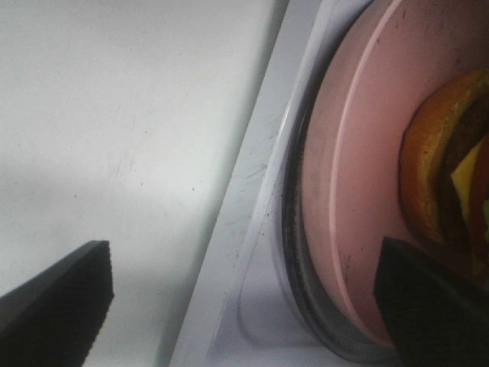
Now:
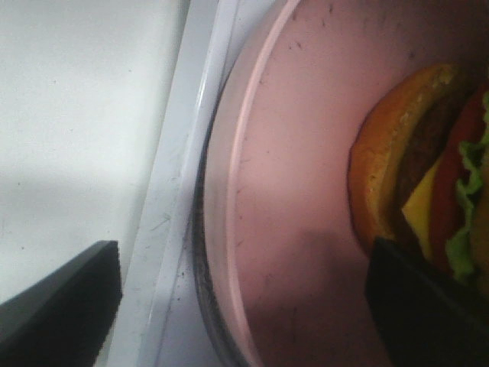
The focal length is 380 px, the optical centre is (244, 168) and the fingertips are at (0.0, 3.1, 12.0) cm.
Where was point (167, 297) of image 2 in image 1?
[257, 229]
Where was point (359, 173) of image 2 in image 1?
[412, 149]
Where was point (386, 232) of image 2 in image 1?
[431, 199]
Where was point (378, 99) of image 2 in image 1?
[430, 92]
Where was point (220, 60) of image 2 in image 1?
[316, 48]
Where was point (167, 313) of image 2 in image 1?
[255, 243]
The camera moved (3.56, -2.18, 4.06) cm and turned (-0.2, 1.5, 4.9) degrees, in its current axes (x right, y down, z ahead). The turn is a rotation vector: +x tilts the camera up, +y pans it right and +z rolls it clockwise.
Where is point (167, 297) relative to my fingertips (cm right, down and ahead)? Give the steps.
In image 1: (257, 229)
Lens distortion: small
Corrected for the turn = (257, 229) rotated by (0.2, -1.5, -4.9) degrees = (252, 227)
Parallax in x = 252 - 167 = 85 px
Pixels from centre = 252 - 244 = 8 px
Depth = (focal length * move right - pixels from centre * move ahead) / parallax = (380 * 3.56 - 8 * 4.06) / 85 = (1352.8 - 32.48) / 85 = 1320.32 / 85 = 15.5 cm
Right of the camera = (x - centre x) * depth / focal length = (167 - 244) * 15.5 / 380 = -3.1 cm
Down from the camera = (y - centre y) * depth / focal length = (297 - 168) * 15.5 / 380 = 5.3 cm
Offset = (right, down, depth) - fingertips = (-3.1, 5.3, 15.5) - (0.0, 3.1, 12.0) = (-3.1, 2.2, 3.5) cm
Would the fingertips close on that exact spot? no
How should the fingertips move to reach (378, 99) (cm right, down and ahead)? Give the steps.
In image 1: (430, 92)
Lens distortion: small
Corrected for the turn = (430, 92) rotated by (0.2, -1.5, -4.9) degrees = (411, 77)
Parallax in x = 411 - 378 = 33 px
Pixels from centre = 411 - 244 = 167 px
Depth = (focal length * move right - pixels from centre * move ahead) / parallax = (380 * 3.56 - 167 * 4.06) / 33 = (1352.8 - 678.02) / 33 = 674.78 / 33 = 20.4 cm
Right of the camera = (x - centre x) * depth / focal length = (378 - 244) * 20.4 / 380 = 7.2 cm
Down from the camera = (y - centre y) * depth / focal length = (99 - 168) * 20.4 / 380 = -3.7 cm
Offset = (right, down, depth) - fingertips = (7.2, -3.7, 20.4) - (0.0, 3.1, 12.0) = (7.2, -6.8, 8.4) cm
Would the fingertips close on that exact spot? no
